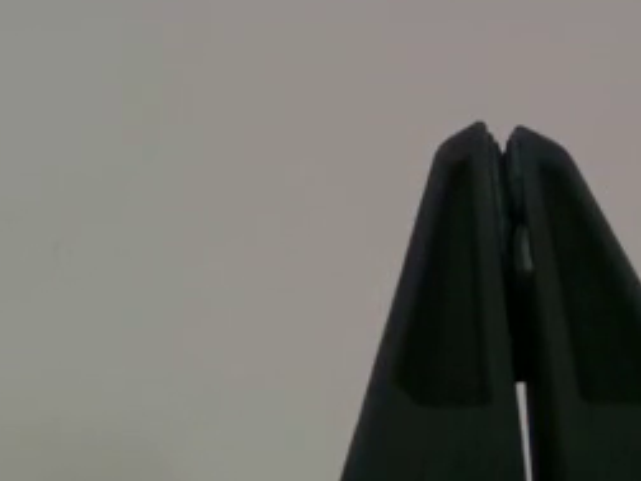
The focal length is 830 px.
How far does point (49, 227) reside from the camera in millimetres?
432

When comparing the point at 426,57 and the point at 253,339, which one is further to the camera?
the point at 426,57

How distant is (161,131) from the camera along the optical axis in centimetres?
47.1

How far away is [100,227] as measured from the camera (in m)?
0.427

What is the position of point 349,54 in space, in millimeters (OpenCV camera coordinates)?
(18, -113, 501)

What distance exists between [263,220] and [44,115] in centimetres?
15.7

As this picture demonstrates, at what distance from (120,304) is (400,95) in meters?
0.190

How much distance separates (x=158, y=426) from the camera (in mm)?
353

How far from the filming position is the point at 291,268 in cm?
39.7

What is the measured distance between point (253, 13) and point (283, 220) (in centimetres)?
18.4

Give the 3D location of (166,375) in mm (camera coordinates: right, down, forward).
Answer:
(-63, 56, 368)

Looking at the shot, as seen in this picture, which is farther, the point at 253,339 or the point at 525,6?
the point at 525,6

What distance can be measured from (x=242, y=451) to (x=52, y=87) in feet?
0.890

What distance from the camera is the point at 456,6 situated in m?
0.523

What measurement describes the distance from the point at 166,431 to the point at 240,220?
11.3cm

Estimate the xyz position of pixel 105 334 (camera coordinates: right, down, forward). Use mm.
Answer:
(-92, 40, 386)

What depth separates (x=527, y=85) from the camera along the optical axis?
0.466 metres

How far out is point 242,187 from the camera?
17.15 inches

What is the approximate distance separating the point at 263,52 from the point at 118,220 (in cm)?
14.6

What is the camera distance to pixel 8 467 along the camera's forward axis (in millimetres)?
351

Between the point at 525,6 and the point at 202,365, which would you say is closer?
the point at 202,365
